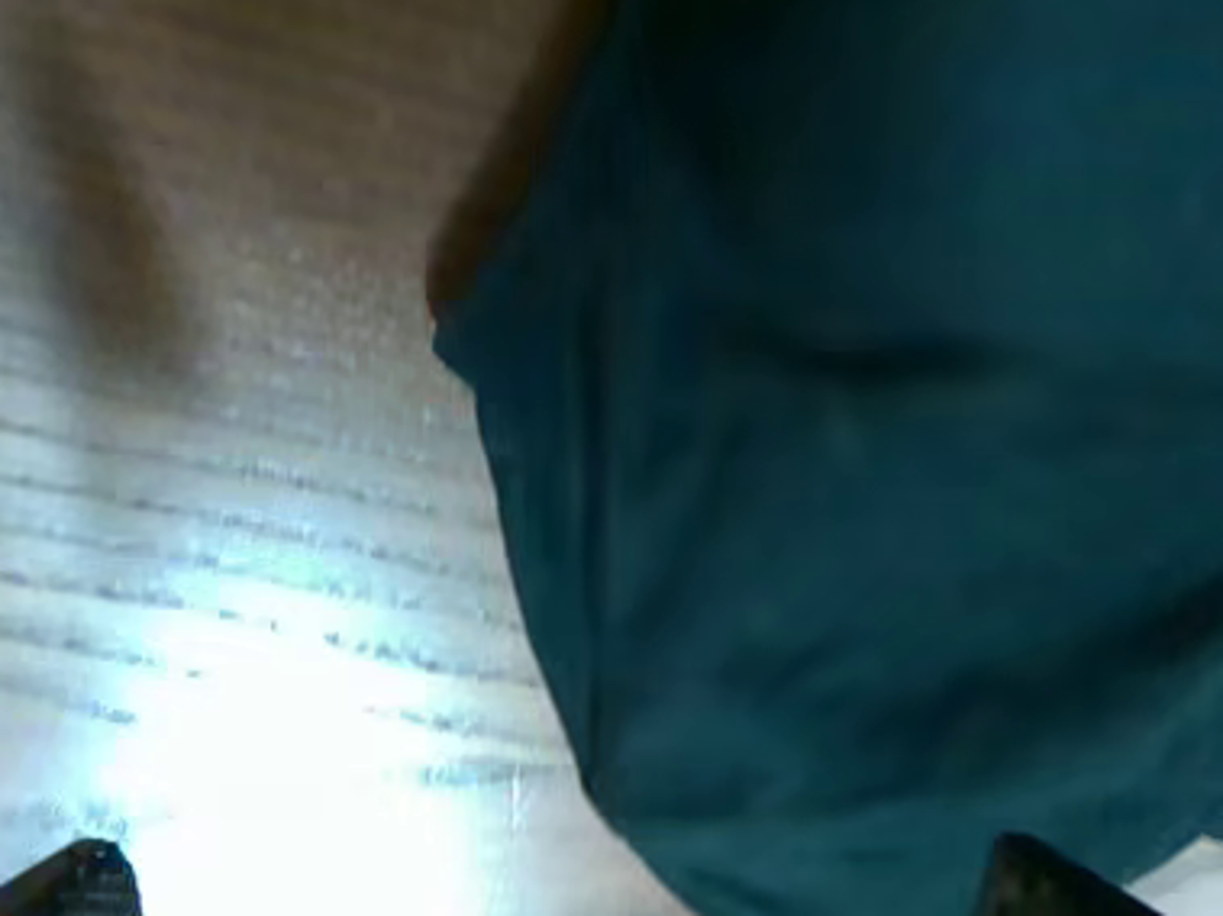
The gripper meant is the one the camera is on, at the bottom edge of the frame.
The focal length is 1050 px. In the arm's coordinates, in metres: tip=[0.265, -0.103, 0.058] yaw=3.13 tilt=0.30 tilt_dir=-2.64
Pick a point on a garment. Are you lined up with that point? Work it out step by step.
Garment: pixel (998, 337)
Spot straight below the gripper: (410, 602)
Offset right in the picture ≈ 0.096 m
Offset up in the picture ≈ 0.039 m
Picture right, in the arm's axes = (cos(yaw), sin(yaw)) = (cos(3.13), sin(3.13)) = (-1.000, 0.012)
Picture up, in the arm's axes = (-sin(yaw), cos(yaw)) = (-0.012, -1.000)
Move = offset right · picture right + offset up · picture up = 0.096 · (-1.000, 0.012) + 0.039 · (-0.012, -1.000) = (-0.096, -0.038) m
New position = tip + move = (0.265, -0.103) + (-0.096, -0.038) = (0.169, -0.141) m
Distance to move = √((-0.096)² + (-0.038)²) = 0.103 m
Lined up (within 0.02 m)? 0.103 ≥ 0.02, so no
